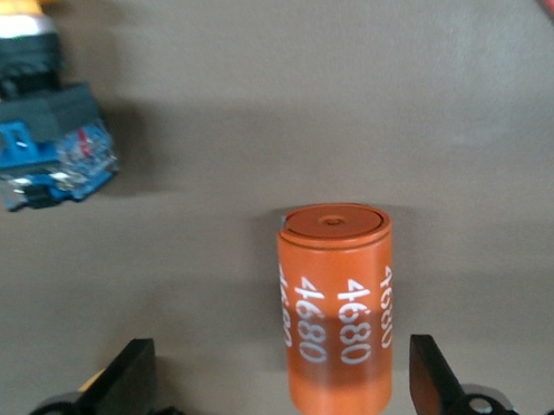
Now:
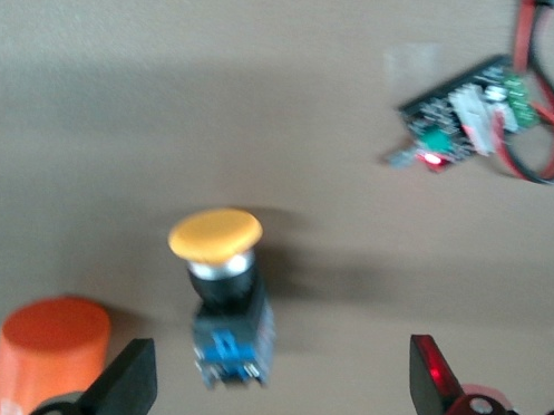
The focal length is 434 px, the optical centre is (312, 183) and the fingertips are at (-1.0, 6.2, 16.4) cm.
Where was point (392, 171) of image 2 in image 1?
out of view
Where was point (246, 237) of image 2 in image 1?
out of view
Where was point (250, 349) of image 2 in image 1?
[54, 150]
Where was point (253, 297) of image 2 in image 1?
[59, 88]
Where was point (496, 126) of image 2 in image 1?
out of view
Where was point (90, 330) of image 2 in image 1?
out of view
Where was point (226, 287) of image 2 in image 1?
[4, 53]
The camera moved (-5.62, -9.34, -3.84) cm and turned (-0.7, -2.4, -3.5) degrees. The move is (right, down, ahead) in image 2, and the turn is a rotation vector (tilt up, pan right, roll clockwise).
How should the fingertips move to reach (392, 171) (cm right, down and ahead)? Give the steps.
Same point in image 1: out of view, so can't triangulate
Depth by eye ≈ 20.2 cm
Right of the camera = (x - centre x) · depth / focal length = (392 - 312) · 20.2 / 434 = 3.7 cm
Down from the camera = (y - centre y) · depth / focal length = (171 - 183) · 20.2 / 434 = -0.6 cm
Offset = (right, down, depth) - fingertips = (3.7, -0.6, 20.2) - (-1.0, 6.2, 16.4) = (4.7, -6.8, 3.8) cm
Would the fingertips close on that exact spot? no
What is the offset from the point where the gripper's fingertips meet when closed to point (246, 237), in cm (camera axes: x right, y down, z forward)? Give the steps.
Same point in image 1: out of view, so can't triangulate
Depth by eye ≈ 18.7 cm
Right of the camera = (x - centre x) · depth / focal length = (246 - 312) · 18.7 / 434 = -2.8 cm
Down from the camera = (y - centre y) · depth / focal length = (237 - 183) · 18.7 / 434 = 2.3 cm
Offset = (right, down, depth) - fingertips = (-2.8, 2.3, 18.7) - (-1.0, 6.2, 16.4) = (-1.8, -3.9, 2.3) cm
Would the fingertips close on that exact spot? no
